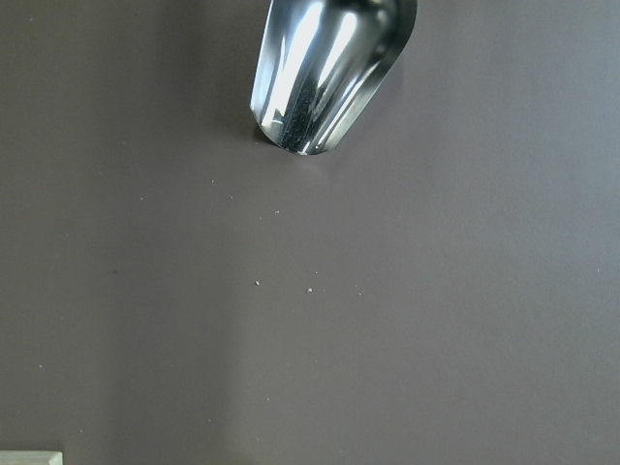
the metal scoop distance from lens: 12.4 inches
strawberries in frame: NO
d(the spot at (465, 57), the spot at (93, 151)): 11.4 inches
